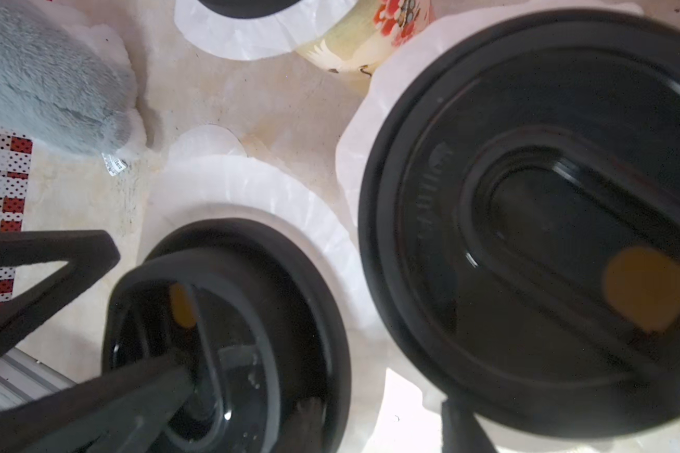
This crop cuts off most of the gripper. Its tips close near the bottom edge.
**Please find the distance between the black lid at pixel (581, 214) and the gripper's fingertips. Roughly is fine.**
roughly 7cm

